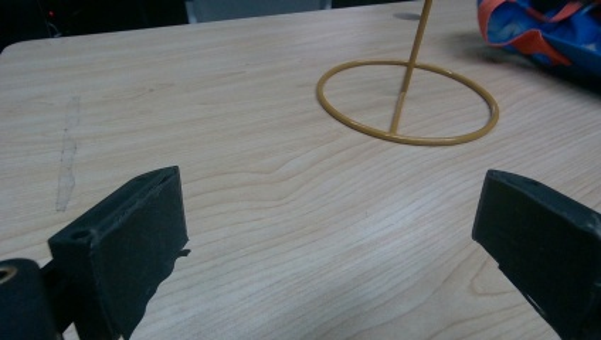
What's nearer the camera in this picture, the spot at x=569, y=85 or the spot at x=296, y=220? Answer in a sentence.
Between the spot at x=296, y=220 and the spot at x=569, y=85, the nearer to the camera turns out to be the spot at x=296, y=220.

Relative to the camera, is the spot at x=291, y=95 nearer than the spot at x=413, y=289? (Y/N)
N.

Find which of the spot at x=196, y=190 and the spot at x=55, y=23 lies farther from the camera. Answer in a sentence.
Given the spot at x=196, y=190 and the spot at x=55, y=23, the farther one from the lens is the spot at x=55, y=23.

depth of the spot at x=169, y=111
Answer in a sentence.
The distance between the lens and the spot at x=169, y=111 is 26.0 cm.

